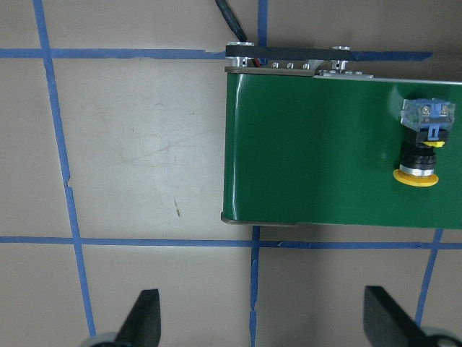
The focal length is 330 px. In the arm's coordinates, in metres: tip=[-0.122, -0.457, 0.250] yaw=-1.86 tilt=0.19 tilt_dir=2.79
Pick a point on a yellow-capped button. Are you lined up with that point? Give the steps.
Yellow-capped button: pixel (422, 141)
Where the gripper would land: (248, 175)
Error right in the image ≈ 0.158 m
Error up in the image ≈ 0.038 m
Image right, in the arm's axes = (cos(yaw), sin(yaw)) = (cos(-1.86), sin(-1.86)) = (-0.285, -0.958)
Image up, in the arm's axes = (-sin(yaw), cos(yaw)) = (0.958, -0.285)
Move = error right · image right + error up · image up = 0.158 · (-0.285, -0.958) + 0.038 · (0.958, -0.285) = (-0.009, -0.162) m
Target = tip + move = (-0.122, -0.457) + (-0.009, -0.162) = (-0.131, -0.619) m
Distance to move = √((-0.009)² + (-0.162)²) = 0.162 m
Lined up (within 0.02 m)? 0.162 ≥ 0.02, so no
